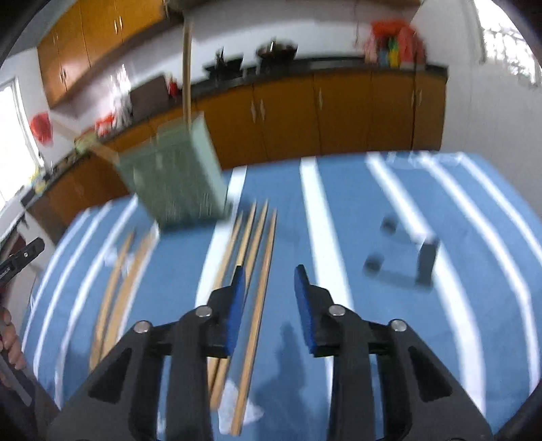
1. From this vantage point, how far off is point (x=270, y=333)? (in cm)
17.3 cm
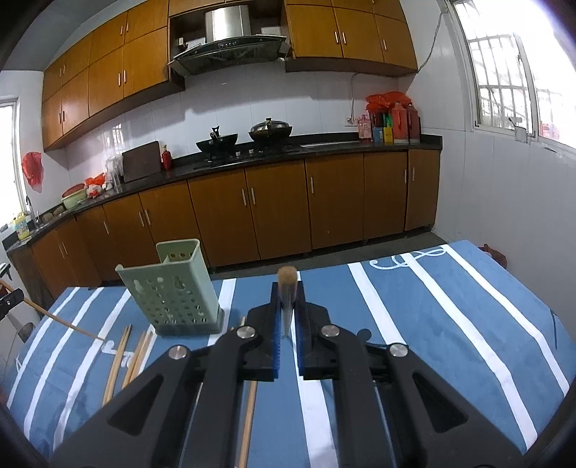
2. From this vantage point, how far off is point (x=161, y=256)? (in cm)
31.7 cm
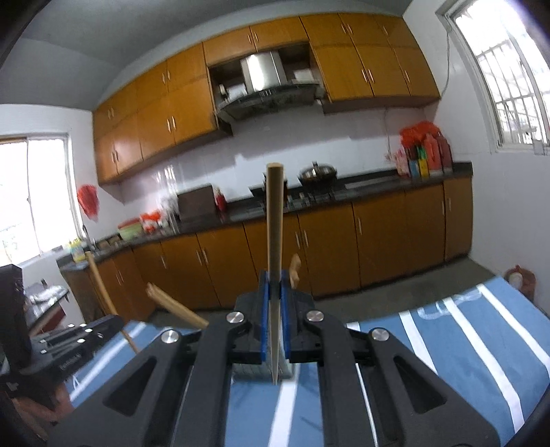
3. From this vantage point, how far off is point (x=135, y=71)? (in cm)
150.2 cm
